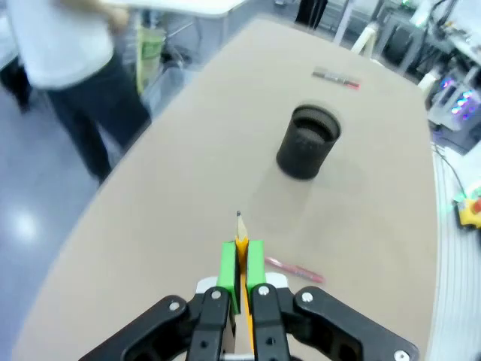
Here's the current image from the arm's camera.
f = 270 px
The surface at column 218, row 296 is 10.6 inches above the table.
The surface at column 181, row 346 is 10.2 inches above the table.
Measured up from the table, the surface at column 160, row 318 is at 10.8 inches.
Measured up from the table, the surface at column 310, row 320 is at 11.0 inches.
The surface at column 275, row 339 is 11.5 inches above the table.
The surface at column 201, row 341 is 11.2 inches above the table.
